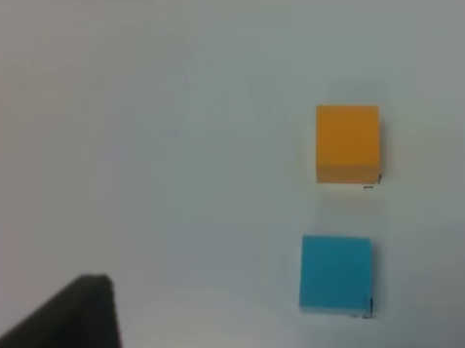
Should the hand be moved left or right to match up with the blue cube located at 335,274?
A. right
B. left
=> A
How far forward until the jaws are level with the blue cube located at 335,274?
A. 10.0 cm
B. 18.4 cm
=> B
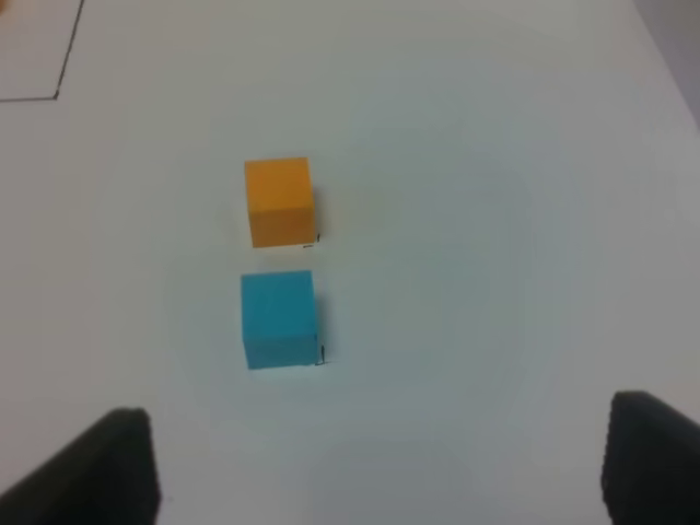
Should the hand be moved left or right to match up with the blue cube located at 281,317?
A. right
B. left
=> B
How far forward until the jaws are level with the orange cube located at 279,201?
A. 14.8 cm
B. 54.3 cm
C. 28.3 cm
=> C
